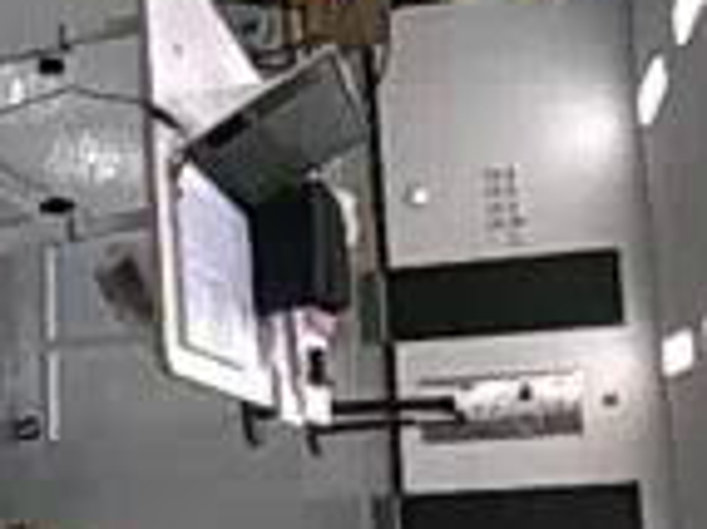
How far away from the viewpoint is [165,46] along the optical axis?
1378mm

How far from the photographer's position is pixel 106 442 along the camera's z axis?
3.028 metres

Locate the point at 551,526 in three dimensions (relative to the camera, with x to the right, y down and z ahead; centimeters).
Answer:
(157.3, 212.4, 868.9)

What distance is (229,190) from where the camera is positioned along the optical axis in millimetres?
1529

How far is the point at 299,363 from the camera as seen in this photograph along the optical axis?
1941mm

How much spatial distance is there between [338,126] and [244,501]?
336.2 centimetres

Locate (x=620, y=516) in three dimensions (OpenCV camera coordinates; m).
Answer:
(2.107, 2.024, 8.647)

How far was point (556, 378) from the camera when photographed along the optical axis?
27.934ft

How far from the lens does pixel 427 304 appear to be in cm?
848.1

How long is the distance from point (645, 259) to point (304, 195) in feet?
23.559

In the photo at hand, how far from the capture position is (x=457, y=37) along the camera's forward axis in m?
8.209

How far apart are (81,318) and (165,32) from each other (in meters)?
1.670

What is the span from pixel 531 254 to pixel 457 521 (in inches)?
88.29

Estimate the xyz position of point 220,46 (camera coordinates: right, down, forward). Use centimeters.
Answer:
(-21.4, -33.9, 170.6)

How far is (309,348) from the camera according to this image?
2092 mm

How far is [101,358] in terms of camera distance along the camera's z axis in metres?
3.063
